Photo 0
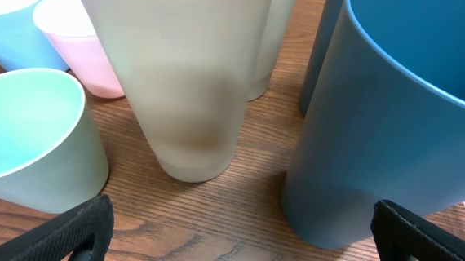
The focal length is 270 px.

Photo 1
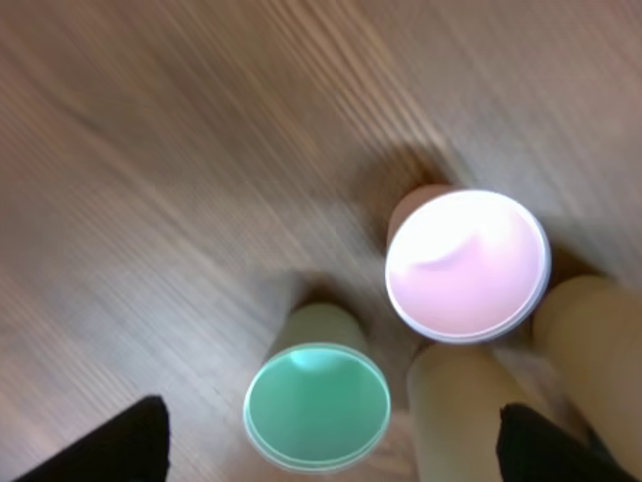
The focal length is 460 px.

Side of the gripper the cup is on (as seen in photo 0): left
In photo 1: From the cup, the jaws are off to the left as seen in the photo.
